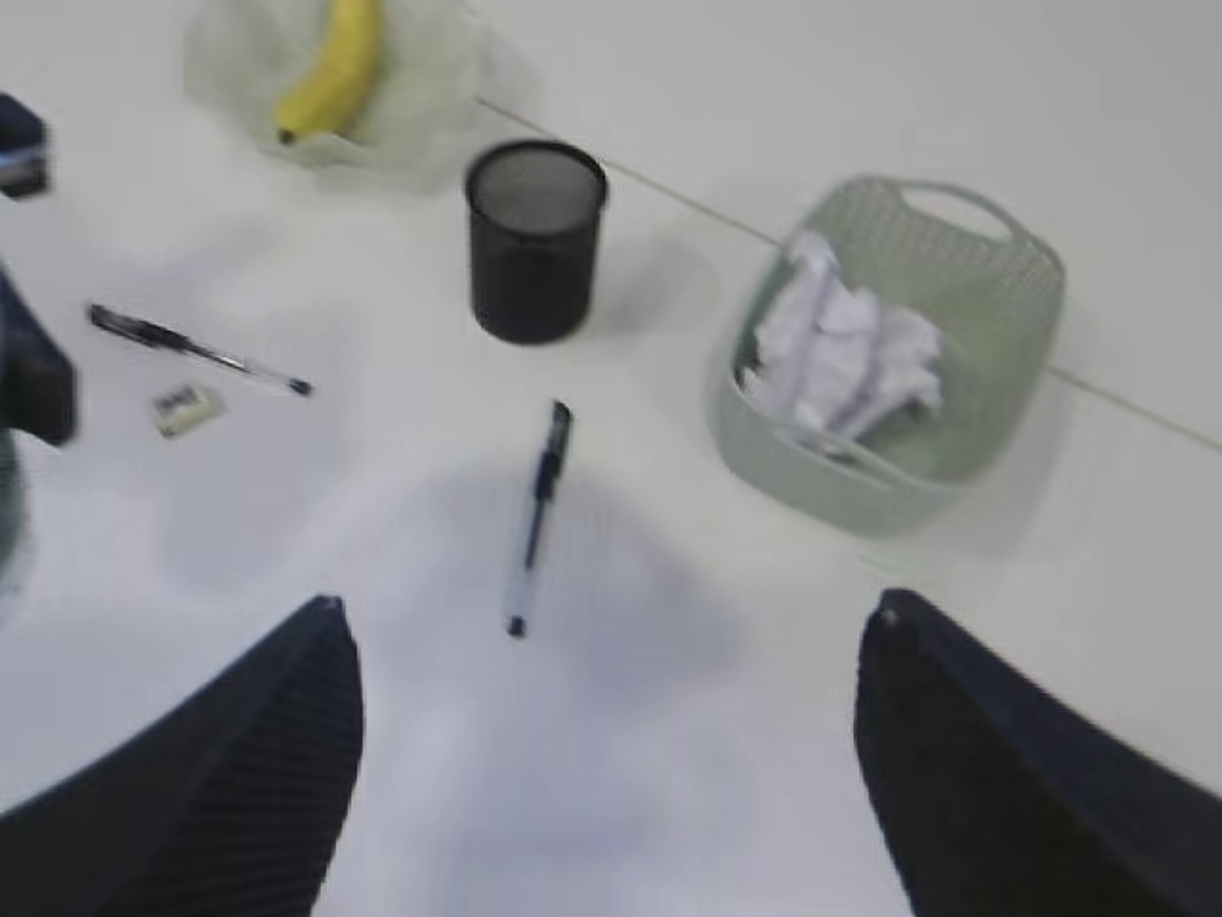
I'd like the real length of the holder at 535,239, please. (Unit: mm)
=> 123 millimetres
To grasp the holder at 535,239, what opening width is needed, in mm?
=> 74 millimetres
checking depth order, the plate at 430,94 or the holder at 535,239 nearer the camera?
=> the holder
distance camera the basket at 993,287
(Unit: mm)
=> 578 millimetres
